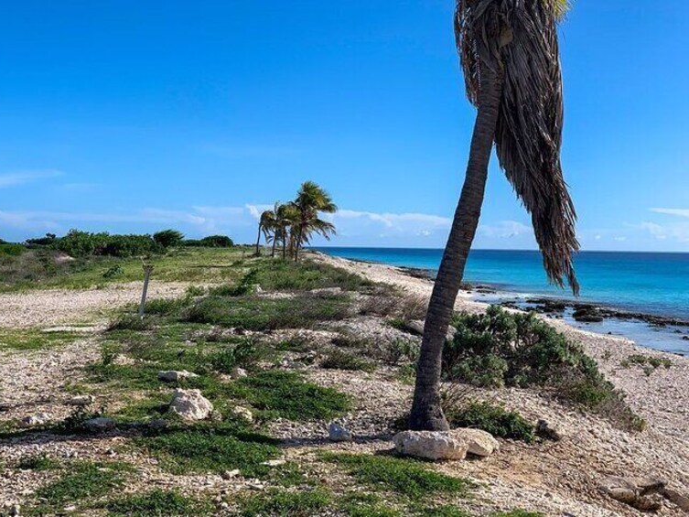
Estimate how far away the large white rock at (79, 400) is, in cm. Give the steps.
Edges: (67, 401), (94, 400)
Physical size: about 35.8 cm
Size in pixels = sqrt((94 - 67)^2 + (401 - 400)^2) = 27 px
Focal length: about 640 px
Depth = focal length * physical size / size in pixels = 640 * 35.8 / 27 = 848.6 cm
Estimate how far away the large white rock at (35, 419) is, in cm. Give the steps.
Edges: (21, 422), (49, 417)
Physical size: about 34.1 cm
Size in pixels = sqrt((49 - 21)^2 + (422 - 417)^2) = 28 px
Depth = focal length * physical size / size in pixels = 640 * 34.1 / 28 = 779.4 cm
